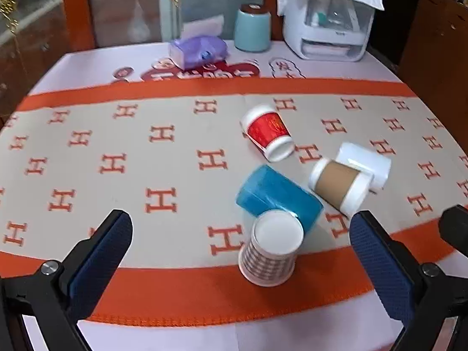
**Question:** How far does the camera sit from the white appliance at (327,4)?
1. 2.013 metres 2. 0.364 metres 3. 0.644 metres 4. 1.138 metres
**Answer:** 3

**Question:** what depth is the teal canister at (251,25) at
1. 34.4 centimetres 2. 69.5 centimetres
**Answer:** 2

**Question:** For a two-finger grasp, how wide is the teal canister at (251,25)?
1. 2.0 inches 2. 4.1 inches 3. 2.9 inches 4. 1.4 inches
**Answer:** 2

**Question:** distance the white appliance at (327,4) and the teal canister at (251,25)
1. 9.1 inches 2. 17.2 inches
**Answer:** 1

